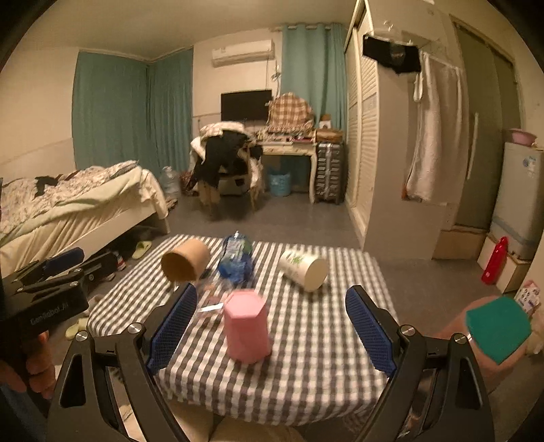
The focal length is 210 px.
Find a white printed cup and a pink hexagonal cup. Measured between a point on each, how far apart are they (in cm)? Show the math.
White printed cup: pixel (304, 270), depth ≈ 37.0 cm
Pink hexagonal cup: pixel (248, 326), depth ≈ 22.7 cm
Gap across the image ≈ 9.5 cm
Depth gap = 37.0 − 22.7 = 14.3 cm
Total distance = √(gap across the image² + depth gap²) = √(9.5² + 14.3²) = 17.2 cm
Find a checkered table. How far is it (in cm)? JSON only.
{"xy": [316, 340], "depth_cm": 28.8}
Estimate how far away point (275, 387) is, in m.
0.215
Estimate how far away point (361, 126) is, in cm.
167.8
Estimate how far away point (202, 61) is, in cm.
237.5
